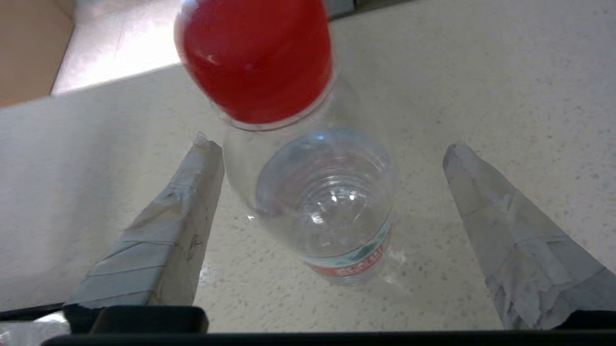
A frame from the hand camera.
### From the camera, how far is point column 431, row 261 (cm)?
21.9cm

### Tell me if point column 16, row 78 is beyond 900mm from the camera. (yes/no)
Yes

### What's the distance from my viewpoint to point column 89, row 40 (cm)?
152.1cm

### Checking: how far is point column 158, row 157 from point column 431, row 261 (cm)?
26.9cm

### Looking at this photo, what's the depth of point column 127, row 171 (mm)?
313mm

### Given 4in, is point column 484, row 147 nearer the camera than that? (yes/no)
No

